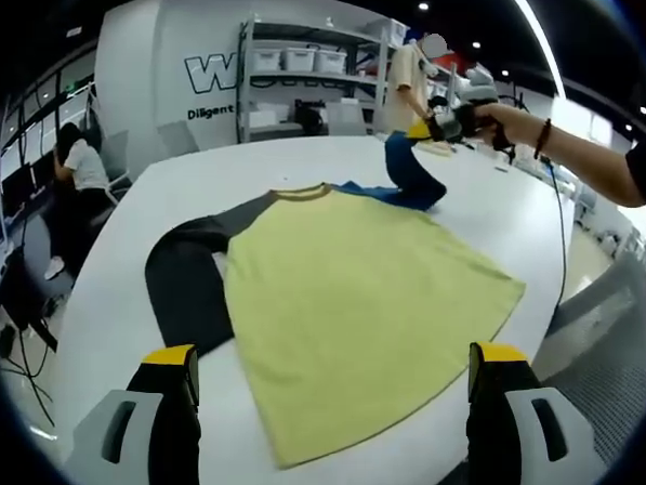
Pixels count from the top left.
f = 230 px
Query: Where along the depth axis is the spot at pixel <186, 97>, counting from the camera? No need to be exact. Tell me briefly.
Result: 176 centimeters, roughly.
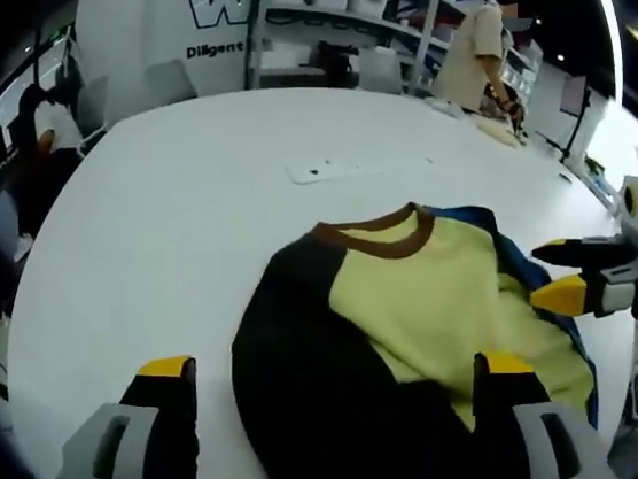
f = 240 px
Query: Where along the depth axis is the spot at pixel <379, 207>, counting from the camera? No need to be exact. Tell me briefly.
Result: 28 centimeters, roughly.
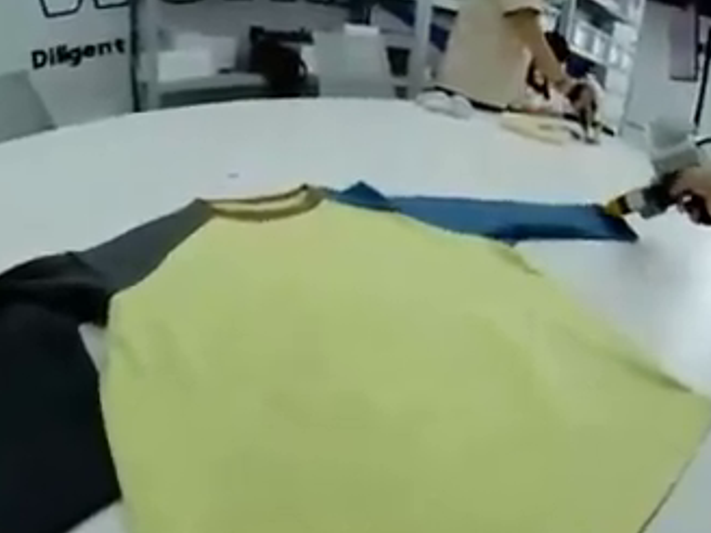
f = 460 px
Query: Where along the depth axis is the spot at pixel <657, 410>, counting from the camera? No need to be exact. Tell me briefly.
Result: 26 centimeters, roughly.
